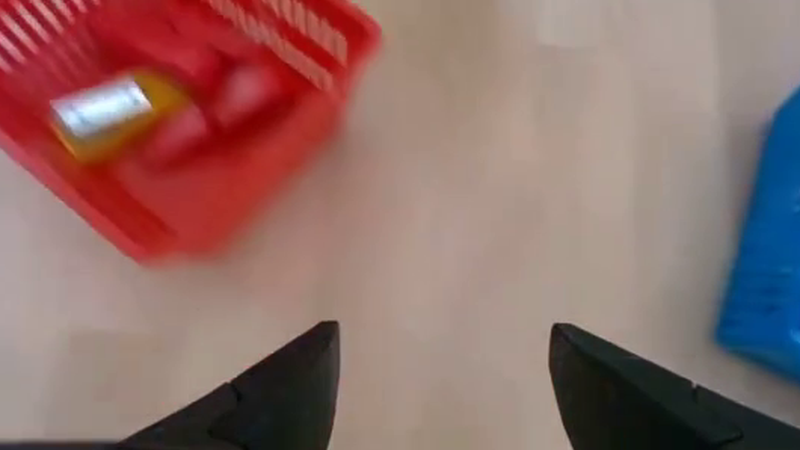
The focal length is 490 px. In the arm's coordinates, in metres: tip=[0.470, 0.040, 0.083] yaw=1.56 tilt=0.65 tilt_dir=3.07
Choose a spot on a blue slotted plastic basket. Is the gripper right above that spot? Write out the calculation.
Blue slotted plastic basket: pixel (763, 322)
Where the gripper would land: (419, 375)
Offset right in the image ≈ 0.124 m
Offset up in the image ≈ 0.017 m
Image right, in the arm's axes = (cos(yaw), sin(yaw)) = (cos(1.56), sin(1.56)) = (0.011, 1.000)
Image up, in the arm's axes = (-sin(yaw), cos(yaw)) = (-1.000, 0.011)
Move = offset right × image right + offset up × image up = 0.124 × (0.011, 1.000) + 0.017 × (-1.000, 0.011) = (-0.016, 0.124) m
Target = tip + move = (0.470, 0.040) + (-0.016, 0.124) = (0.454, 0.164) m
Length of the move = √((-0.016)² + 0.124²) = 0.125 m
Lined up (within 0.02 m)? 0.125 ≥ 0.02, so no
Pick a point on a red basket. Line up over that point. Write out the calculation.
Red basket: pixel (11, 52)
Where the gripper would land: (419, 375)
Offset right in the image ≈ -0.175 m
Offset up in the image ≈ 0.132 m
Image right, in the arm's axes = (cos(yaw), sin(yaw)) = (cos(1.56), sin(1.56)) = (0.011, 1.000)
Image up, in the arm's axes = (-sin(yaw), cos(yaw)) = (-1.000, 0.011)
Move = offset right × image right + offset up × image up = -0.175 × (0.011, 1.000) + 0.132 × (-1.000, 0.011) = (-0.134, -0.174) m
Target = tip + move = (0.470, 0.040) + (-0.134, -0.174) = (0.336, -0.134) m
Length of the move = √((-0.134)² + (-0.174)²) = 0.220 m
Lined up before moving (within 0.02 m)? 0.220 ≥ 0.02, so no
